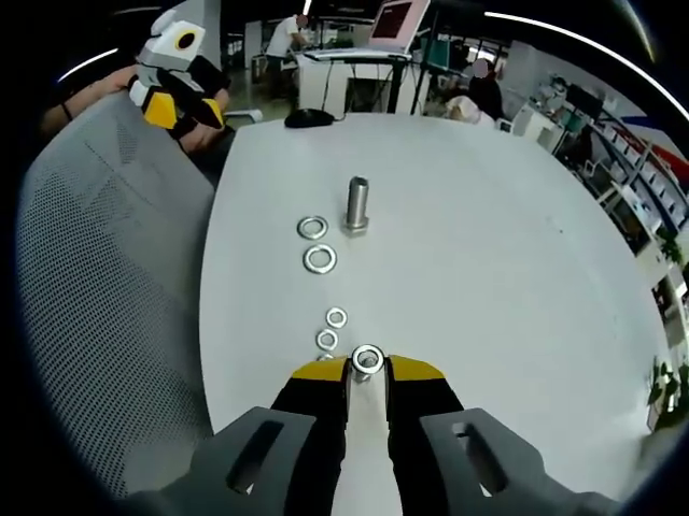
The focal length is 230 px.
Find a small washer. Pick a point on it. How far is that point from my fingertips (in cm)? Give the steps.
Where the fingertips would meet: pixel (376, 349), depth ≈ 12.8 cm
Small washer: pixel (319, 269), depth ≈ 22.8 cm
Forward = object depth − fingertip depth = 22.8 − 12.8 = 10.0 cm
Right of the fingertips ≈ -5.0 cm
Down from the fingertips ≈ -4.3 cm
Distance = √(forward² + right² + down²) = √(10.0² + (-5.0)² + (-4.3)²) = 12.0 cm
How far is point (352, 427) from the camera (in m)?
0.143
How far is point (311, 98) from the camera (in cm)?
176.3
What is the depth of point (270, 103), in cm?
270.2
